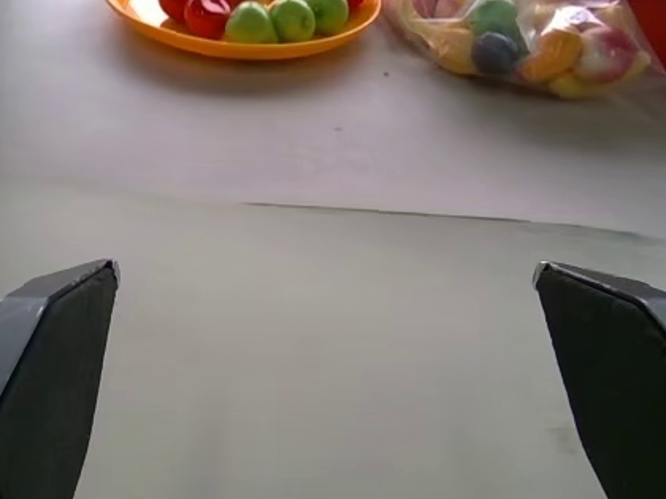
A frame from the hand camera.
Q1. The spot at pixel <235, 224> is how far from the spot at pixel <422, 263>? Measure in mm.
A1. The distance is about 81 mm.

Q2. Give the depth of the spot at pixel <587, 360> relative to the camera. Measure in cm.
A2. Around 9.2 cm.

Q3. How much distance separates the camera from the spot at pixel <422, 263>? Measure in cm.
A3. 26.0 cm.

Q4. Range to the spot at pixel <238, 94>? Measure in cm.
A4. I'd estimate 35.9 cm.

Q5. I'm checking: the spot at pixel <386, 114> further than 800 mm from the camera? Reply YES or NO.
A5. NO

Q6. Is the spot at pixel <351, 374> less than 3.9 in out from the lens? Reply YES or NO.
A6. NO

